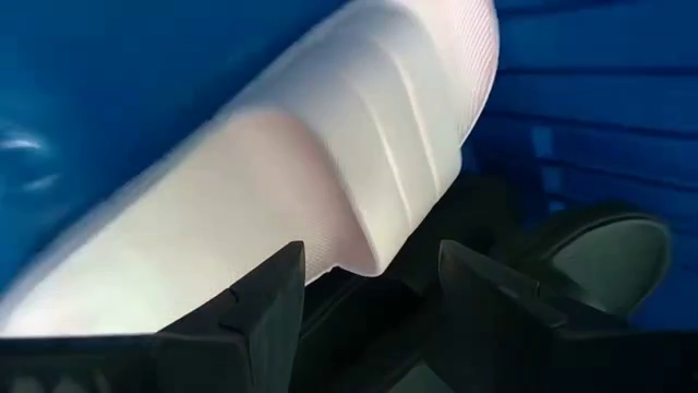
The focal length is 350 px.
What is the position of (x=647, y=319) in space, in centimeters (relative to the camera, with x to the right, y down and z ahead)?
(19.5, 8.1, 22.9)

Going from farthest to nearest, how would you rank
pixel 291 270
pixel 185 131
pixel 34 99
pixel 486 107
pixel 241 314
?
pixel 486 107 → pixel 185 131 → pixel 34 99 → pixel 291 270 → pixel 241 314

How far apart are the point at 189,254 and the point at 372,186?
8.3 cm

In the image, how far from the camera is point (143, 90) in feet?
0.458

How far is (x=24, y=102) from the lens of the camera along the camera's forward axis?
0.123m

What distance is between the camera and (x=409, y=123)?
14.9 centimetres

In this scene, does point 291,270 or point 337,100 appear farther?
point 337,100

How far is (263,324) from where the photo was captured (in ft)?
0.205

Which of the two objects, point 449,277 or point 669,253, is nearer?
point 449,277

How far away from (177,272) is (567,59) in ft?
0.663

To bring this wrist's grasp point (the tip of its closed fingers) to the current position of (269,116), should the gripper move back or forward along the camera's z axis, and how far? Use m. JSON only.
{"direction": "forward", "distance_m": 0.023}

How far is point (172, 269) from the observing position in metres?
0.150

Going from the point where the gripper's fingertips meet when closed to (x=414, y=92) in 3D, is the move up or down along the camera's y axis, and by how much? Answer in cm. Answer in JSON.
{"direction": "up", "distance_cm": 6.1}

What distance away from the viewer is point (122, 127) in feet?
0.458

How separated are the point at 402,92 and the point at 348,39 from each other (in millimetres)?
30

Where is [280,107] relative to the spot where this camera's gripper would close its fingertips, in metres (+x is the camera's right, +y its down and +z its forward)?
(-0.035, -0.050, 0.020)

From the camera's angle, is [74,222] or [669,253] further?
[669,253]

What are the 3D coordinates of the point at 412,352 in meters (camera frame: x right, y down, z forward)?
(0.031, 0.074, 0.167)

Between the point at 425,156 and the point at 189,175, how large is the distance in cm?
10.1

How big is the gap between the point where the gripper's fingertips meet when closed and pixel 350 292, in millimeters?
93

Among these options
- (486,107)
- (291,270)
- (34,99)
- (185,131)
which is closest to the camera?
(291,270)

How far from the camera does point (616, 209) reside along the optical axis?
159 mm

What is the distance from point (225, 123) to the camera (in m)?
0.139

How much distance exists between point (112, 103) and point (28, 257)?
0.219 ft

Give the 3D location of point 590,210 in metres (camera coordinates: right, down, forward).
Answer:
(0.112, 0.007, 0.162)

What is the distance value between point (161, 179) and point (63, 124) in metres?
0.038

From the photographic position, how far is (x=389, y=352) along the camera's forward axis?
0.170 metres
